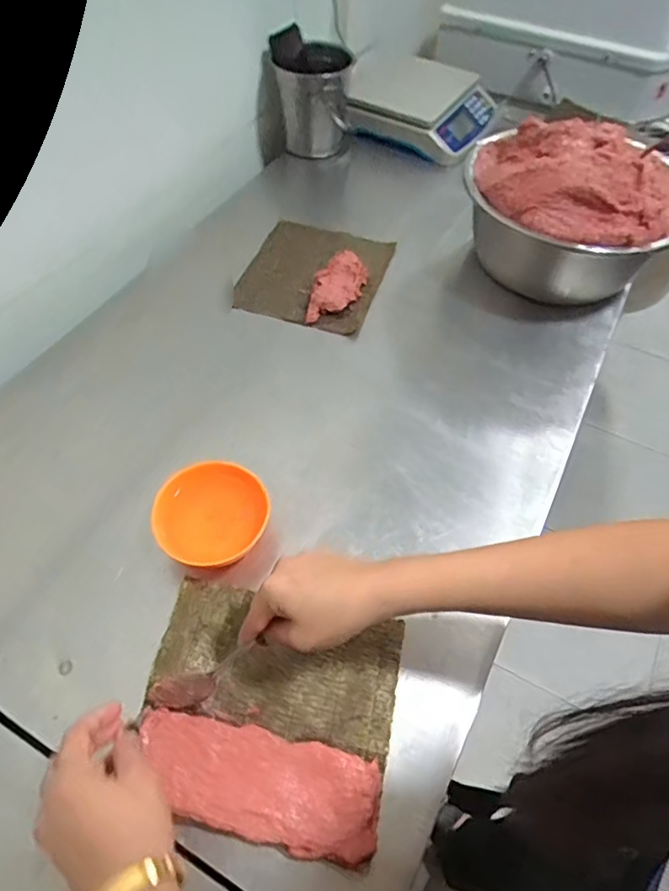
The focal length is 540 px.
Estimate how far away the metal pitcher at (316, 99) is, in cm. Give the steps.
Opposite edges: (294, 22), (317, 159)
Physical span ≈ 23.2 cm
Span in the image = √((317 - 294)² + (159 - 22)²) = 139 px
Distance = focal length · physical span / span in the image = 540 · 23.2 / 139 = 90.1 cm
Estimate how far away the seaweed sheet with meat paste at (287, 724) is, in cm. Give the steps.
Opposite edges: (143, 700), (388, 752)
Physical span ≈ 20.3 cm
Span in the image = √((388 - 143)² + (752 - 700)²) = 250 px
Distance = focal length · physical span / span in the image = 540 · 20.3 / 250 = 43.8 cm
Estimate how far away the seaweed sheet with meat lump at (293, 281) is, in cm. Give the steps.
Opposite edges: (251, 260), (377, 292)
Physical span ≈ 17.7 cm
Span in the image = √((377 - 251)² + (292 - 260)²) = 130 px
Distance = focal length · physical span / span in the image = 540 · 17.7 / 130 = 73.5 cm
